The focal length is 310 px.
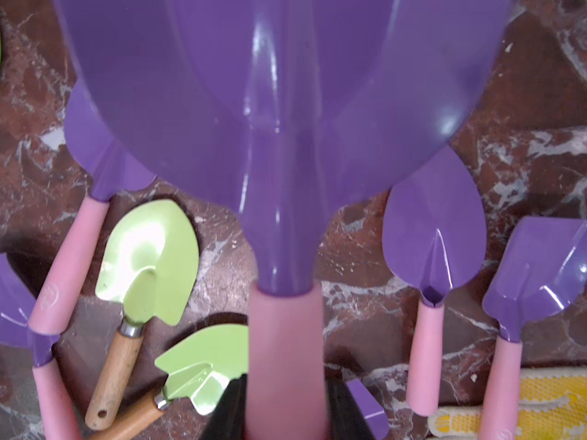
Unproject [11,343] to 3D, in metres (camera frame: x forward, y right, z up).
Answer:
(0.267, -0.249, -0.102)

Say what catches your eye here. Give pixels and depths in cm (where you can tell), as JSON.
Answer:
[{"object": "purple shovel", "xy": [274, 81]}, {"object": "yellow-dotted glove", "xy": [545, 420], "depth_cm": 28.5}]

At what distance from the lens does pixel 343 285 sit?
0.260 meters

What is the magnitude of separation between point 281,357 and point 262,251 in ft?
0.072

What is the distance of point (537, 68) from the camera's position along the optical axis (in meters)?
0.214

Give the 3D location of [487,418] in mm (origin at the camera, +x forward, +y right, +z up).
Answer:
(268, 163, -155)

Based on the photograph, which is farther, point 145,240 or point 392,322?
point 392,322

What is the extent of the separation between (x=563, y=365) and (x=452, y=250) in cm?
17.0

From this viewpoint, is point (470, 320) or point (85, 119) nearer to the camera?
point (85, 119)

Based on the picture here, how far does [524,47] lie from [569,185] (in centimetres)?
10.2

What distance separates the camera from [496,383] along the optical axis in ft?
0.863

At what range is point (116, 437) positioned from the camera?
0.267 metres

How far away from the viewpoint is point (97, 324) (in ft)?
0.886

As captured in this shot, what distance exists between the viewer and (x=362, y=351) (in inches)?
10.94

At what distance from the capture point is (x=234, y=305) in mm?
265

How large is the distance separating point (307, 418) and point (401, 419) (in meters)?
0.282

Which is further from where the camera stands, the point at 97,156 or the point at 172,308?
the point at 172,308

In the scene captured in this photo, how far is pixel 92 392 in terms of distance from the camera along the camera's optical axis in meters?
0.291
